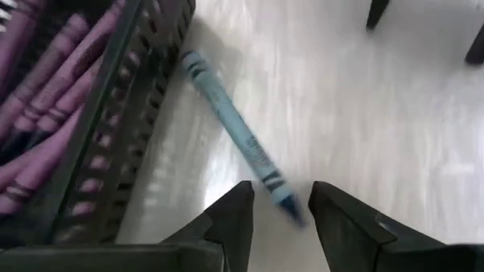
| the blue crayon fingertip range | 2.1 centimetres |
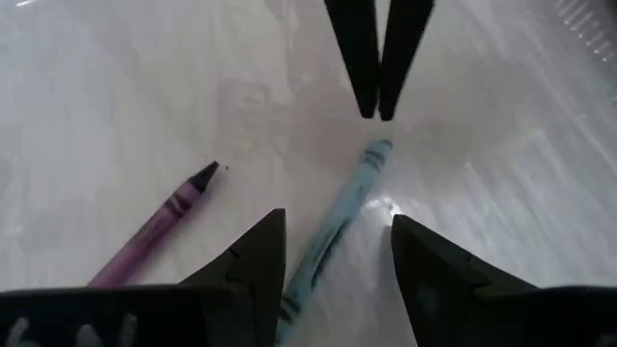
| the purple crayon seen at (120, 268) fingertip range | 8.0 centimetres |
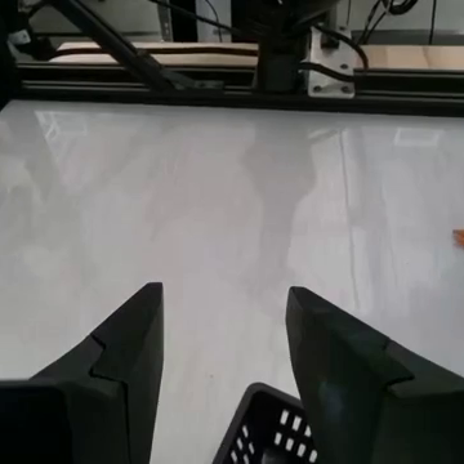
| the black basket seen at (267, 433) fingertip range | 16.5 centimetres |
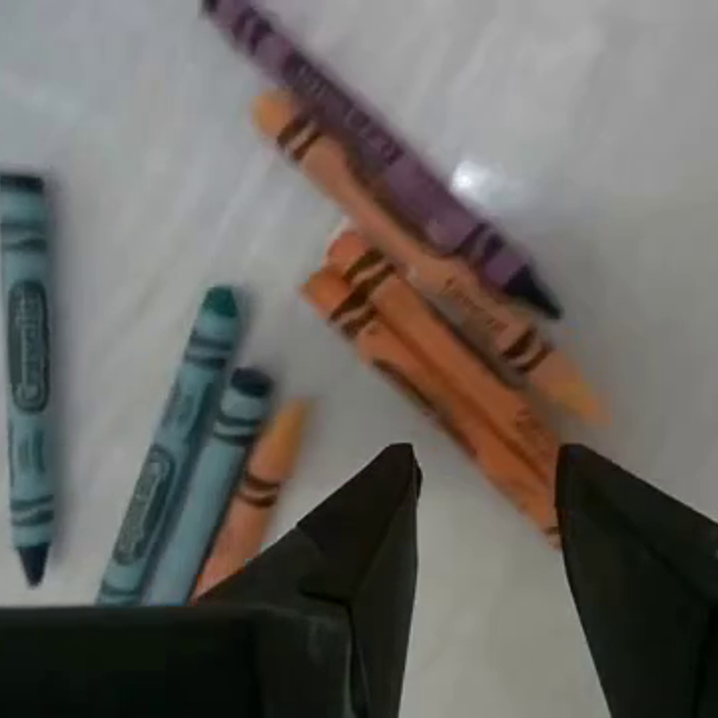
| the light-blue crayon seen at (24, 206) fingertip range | 10.9 centimetres |
